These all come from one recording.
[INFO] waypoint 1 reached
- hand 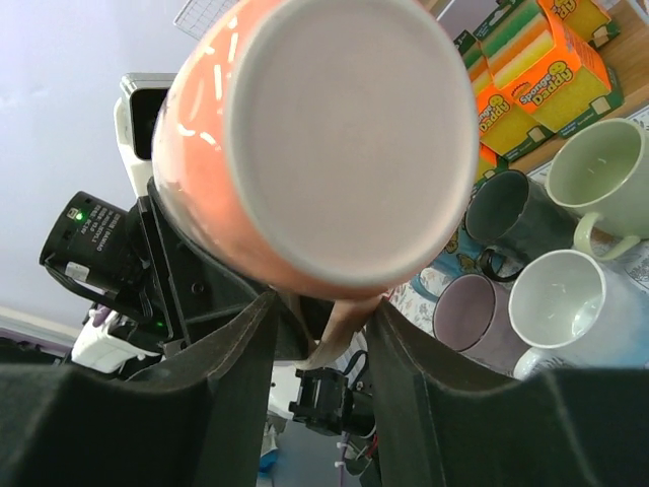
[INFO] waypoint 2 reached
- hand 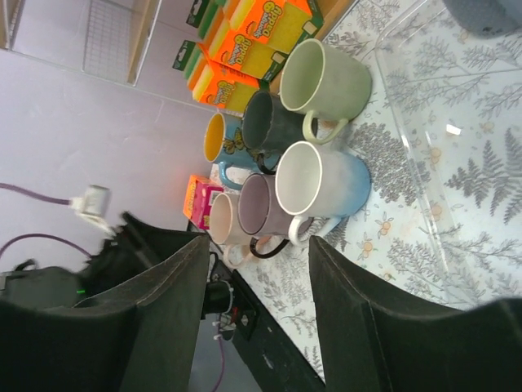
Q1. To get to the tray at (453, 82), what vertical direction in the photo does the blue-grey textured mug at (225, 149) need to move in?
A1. Up

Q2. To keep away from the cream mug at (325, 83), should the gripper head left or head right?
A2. Left

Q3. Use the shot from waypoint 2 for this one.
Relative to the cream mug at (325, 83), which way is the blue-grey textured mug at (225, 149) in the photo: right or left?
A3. Left

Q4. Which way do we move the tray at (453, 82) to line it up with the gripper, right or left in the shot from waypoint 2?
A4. Left

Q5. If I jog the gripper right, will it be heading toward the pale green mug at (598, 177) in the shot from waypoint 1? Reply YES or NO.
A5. YES

